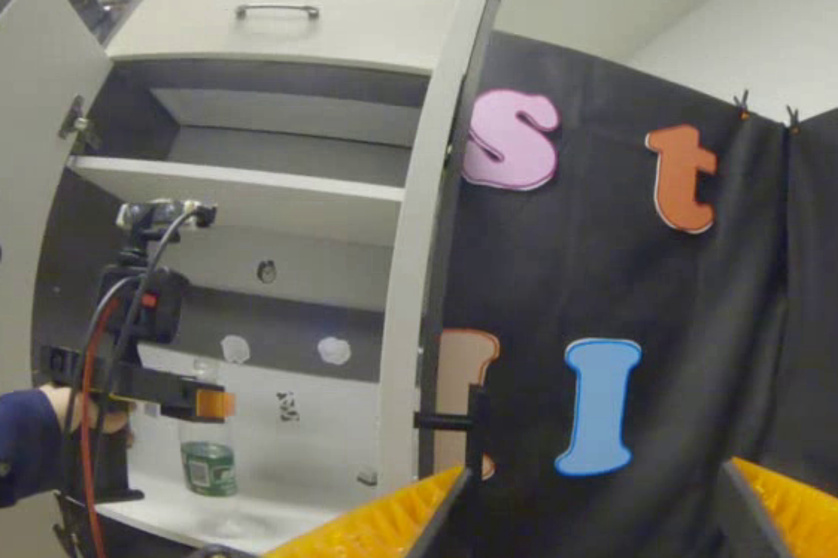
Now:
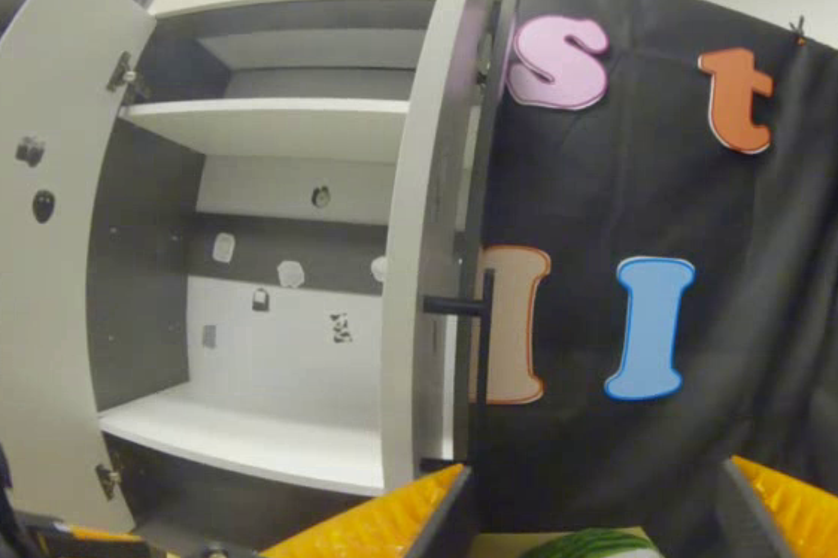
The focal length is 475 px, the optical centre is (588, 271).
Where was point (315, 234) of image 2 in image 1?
[259, 310]
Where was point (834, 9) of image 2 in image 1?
[772, 82]
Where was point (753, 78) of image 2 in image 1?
[698, 156]
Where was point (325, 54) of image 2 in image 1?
[280, 120]
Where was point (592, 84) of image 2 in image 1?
[542, 163]
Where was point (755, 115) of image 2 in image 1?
[699, 194]
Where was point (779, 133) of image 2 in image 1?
[721, 211]
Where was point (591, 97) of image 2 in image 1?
[540, 177]
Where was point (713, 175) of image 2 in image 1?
[658, 255]
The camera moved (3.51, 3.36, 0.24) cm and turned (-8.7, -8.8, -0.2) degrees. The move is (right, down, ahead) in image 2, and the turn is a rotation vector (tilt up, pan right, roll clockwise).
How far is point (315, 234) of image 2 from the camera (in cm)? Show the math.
Same point in image 1: (259, 310)
Lens distortion: too large to triangulate
Depth ≈ 62.2 cm
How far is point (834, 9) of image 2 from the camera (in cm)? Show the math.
Same point in image 1: (772, 82)
Lens distortion: too large to triangulate
Depth ≈ 109.1 cm
